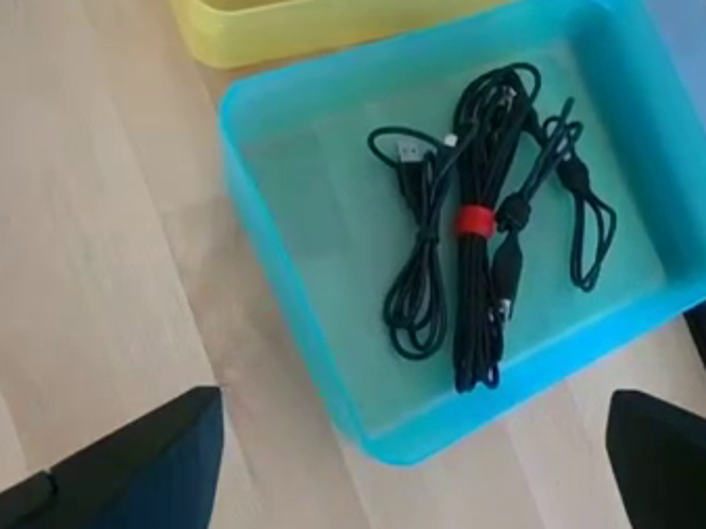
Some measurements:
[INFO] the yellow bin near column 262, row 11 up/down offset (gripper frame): up 7.2cm
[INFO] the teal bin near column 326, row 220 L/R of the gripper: left
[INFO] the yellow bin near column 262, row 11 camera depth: 30.9cm
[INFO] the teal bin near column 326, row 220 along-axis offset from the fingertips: 26.3cm
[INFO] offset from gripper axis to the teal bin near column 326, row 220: left 2.9cm / down 3.1cm
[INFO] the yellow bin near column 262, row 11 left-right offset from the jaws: left 5.6cm
